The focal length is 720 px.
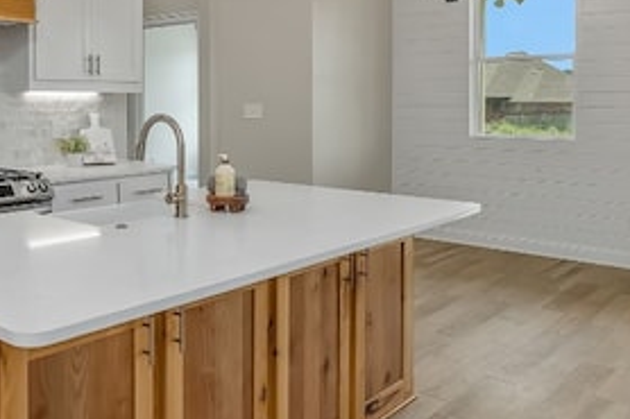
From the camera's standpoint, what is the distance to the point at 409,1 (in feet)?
22.2

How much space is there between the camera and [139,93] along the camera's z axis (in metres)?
5.12

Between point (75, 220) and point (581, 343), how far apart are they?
2976mm

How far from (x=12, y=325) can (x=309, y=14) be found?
16.3ft

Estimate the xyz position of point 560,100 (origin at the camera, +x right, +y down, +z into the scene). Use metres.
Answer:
(1.95, -0.92, 6.26)

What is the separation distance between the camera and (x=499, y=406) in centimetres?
346

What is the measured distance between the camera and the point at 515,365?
13.0 ft

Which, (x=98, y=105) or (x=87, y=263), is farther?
(x=98, y=105)

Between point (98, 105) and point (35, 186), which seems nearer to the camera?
point (35, 186)

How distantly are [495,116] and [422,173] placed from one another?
2.69 ft

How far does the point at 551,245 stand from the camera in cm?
640

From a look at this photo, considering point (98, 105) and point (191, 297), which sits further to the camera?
point (98, 105)

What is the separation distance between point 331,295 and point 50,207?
191 centimetres

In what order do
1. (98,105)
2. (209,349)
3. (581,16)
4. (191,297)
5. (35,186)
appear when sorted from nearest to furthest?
(191,297)
(209,349)
(35,186)
(98,105)
(581,16)

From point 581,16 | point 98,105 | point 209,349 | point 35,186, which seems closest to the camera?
point 209,349

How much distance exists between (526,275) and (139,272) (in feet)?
14.5

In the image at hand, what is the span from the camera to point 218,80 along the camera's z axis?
6109mm

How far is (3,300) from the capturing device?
4.98ft

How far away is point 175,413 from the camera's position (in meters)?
2.02

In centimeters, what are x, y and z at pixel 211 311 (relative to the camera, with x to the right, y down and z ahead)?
(-31, 30, 216)

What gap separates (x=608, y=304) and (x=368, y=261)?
2.77 meters

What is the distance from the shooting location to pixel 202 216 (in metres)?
2.65

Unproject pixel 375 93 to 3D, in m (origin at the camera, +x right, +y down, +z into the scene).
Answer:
(0.53, -1.09, 6.83)
